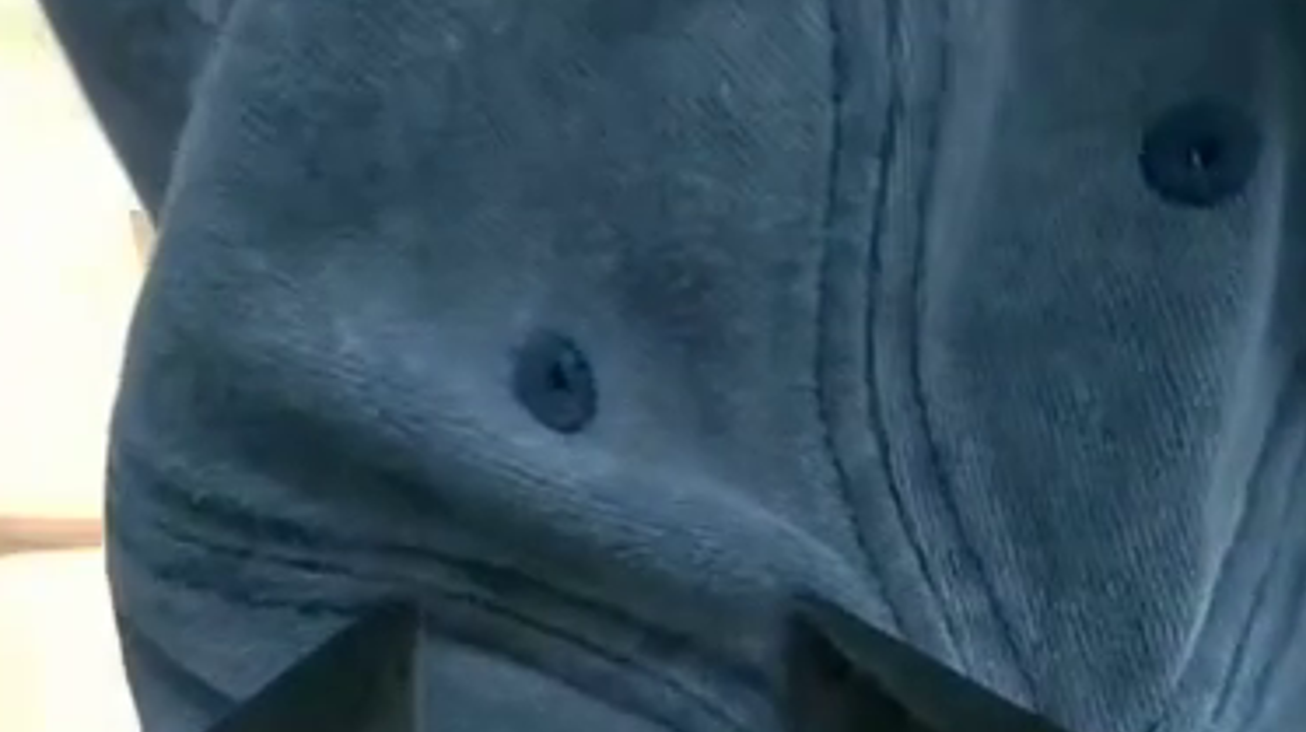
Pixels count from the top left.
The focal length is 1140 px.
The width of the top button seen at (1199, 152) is 0.4 inches.
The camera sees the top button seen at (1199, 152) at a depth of 4.3 inches.
